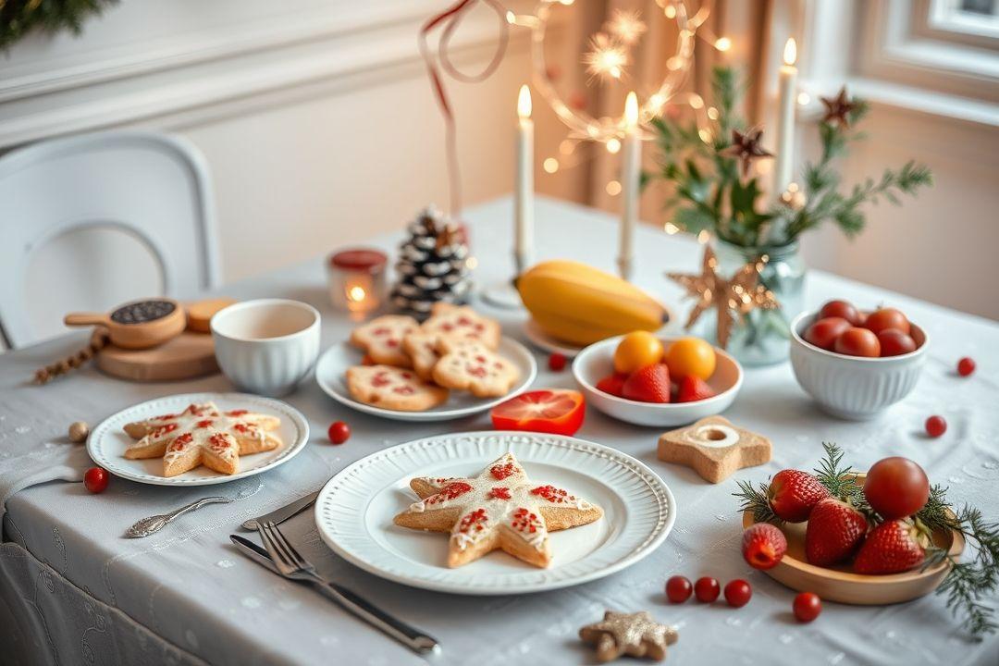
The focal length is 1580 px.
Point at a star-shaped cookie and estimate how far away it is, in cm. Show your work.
Location: (495, 513)
Edges: (397, 515), (600, 515)
Apparent size = 600 - 397 = 203 px
True size ≈ 15.3 cm
Depth = focal length * true size / apparent size = 1580 * 15.3 / 203 = 119.1 cm
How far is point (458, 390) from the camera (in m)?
1.418
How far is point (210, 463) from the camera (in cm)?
127.7
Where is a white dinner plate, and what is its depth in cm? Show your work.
Location: (496, 573)
Edges: (315, 515), (675, 510)
Apparent size = sqrt((675 - 315)^2 + (515 - 510)^2) = 360 px
True size ≈ 27.5 cm
Depth = focal length * true size / apparent size = 1580 * 27.5 / 360 = 120.7 cm
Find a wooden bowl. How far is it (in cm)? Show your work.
Location: (850, 580)
Edges: (764, 570), (942, 578)
Apparent size = sqrt((942 - 764)^2 + (578 - 570)^2) = 178 px
True size ≈ 12.6 cm
Depth = focal length * true size / apparent size = 1580 * 12.6 / 178 = 111.8 cm
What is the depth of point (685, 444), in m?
1.286
